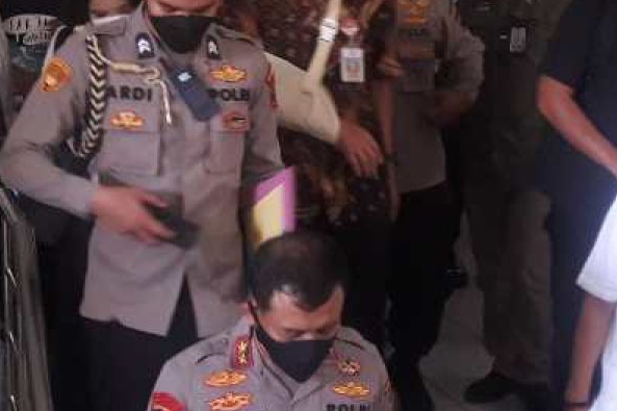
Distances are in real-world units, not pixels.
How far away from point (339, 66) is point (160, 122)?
58 cm

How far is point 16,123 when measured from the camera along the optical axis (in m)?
2.22

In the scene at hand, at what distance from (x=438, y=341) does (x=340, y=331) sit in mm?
2152

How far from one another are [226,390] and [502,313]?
5.94 feet

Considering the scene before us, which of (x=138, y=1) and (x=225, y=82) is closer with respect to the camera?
(x=225, y=82)

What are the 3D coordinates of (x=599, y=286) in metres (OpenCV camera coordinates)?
(0.56, 0.16, 2.39)

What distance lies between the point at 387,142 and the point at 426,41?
0.56 meters

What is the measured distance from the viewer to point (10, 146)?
2.17 m

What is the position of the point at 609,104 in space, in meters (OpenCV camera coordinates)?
(0.65, -0.22, 2.67)

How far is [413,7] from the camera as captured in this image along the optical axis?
3228mm

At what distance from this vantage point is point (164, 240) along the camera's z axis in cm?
207

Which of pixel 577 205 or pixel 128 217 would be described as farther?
pixel 577 205

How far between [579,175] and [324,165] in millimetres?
582

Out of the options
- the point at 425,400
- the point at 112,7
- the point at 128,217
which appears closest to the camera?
the point at 128,217

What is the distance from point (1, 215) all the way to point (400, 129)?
3.61ft

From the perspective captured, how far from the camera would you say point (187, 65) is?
216cm

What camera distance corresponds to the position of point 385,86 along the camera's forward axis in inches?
109

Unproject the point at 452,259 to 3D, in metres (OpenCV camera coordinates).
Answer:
(0.50, 0.19, 4.38)

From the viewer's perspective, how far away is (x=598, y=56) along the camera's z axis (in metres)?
2.66

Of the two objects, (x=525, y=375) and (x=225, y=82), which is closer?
(x=225, y=82)

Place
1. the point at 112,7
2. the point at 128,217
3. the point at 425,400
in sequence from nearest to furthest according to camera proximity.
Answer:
the point at 128,217, the point at 112,7, the point at 425,400

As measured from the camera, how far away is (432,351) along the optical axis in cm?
409

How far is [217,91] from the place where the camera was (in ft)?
7.12
